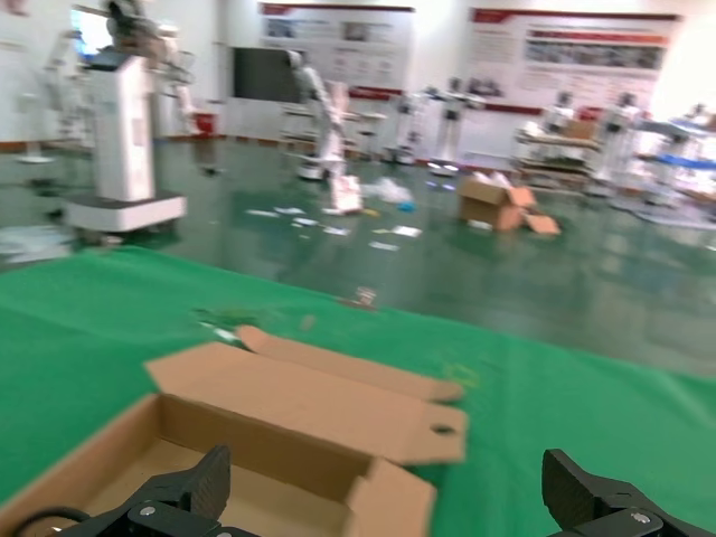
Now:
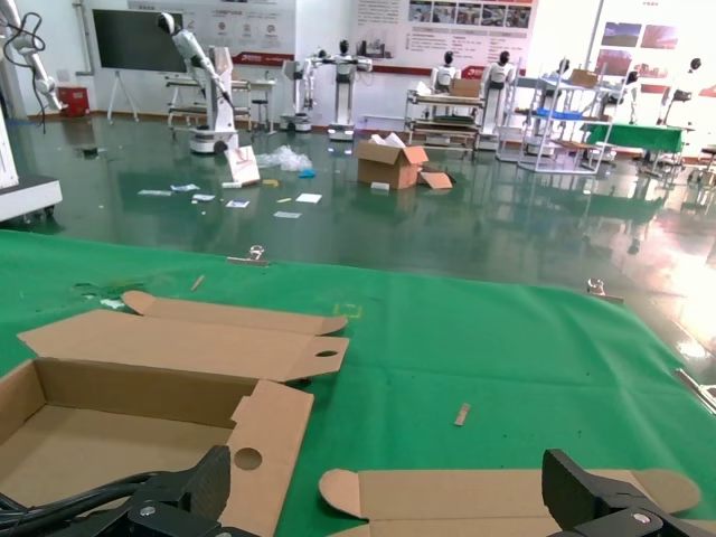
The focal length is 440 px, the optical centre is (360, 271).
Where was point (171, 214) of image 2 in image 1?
[273, 234]
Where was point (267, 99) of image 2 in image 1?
[374, 131]
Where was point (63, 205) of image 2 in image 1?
[184, 218]
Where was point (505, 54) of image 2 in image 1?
[628, 96]
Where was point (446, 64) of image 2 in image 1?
[561, 104]
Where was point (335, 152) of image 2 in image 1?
[435, 187]
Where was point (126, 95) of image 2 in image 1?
[249, 122]
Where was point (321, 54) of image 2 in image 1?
[432, 90]
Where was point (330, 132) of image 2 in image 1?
[431, 166]
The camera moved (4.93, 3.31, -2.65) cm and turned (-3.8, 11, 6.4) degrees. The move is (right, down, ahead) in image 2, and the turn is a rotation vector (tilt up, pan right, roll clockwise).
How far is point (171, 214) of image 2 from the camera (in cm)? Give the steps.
In image 1: (273, 234)
Lens distortion: small
With the camera's turn undone = (273, 234) rotated by (3.8, -11, -6.4) degrees = (174, 217)
Parallax in x = 174 − 171 = 3 px, too small to triangulate
Estimated depth ≈ 310.0 cm
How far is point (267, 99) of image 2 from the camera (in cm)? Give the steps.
In image 1: (374, 131)
Lens distortion: small
With the camera's turn undone = (374, 131) rotated by (3.8, -11, -6.4) degrees = (270, 100)
Parallax in x = 270 − 267 = 3 px, too small to triangulate
Estimated depth ≈ 560.0 cm
